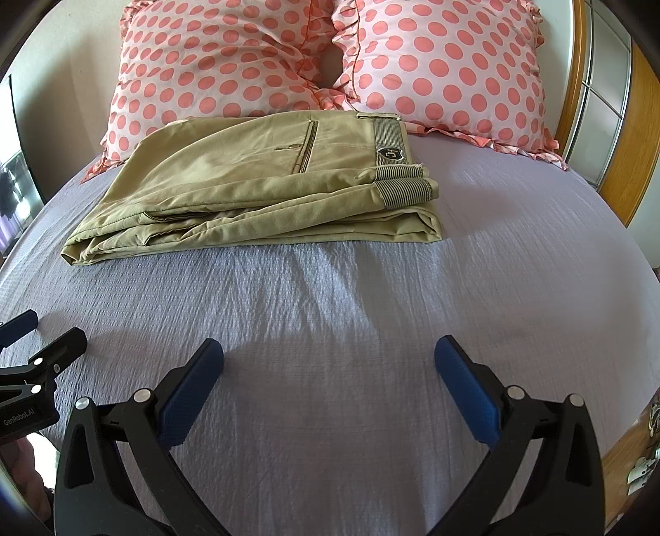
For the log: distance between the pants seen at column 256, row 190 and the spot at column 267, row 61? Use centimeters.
That's roughly 35.0 cm.
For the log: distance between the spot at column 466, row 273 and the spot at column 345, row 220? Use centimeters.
That's roughly 8.4 cm.
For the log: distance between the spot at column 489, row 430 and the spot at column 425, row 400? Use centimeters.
That's roughly 4.5 cm.
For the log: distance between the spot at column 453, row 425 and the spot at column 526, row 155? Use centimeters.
That's roughly 46.8 cm.
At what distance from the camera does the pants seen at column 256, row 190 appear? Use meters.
Close to 0.147 m.
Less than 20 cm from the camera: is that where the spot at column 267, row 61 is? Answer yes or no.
No.
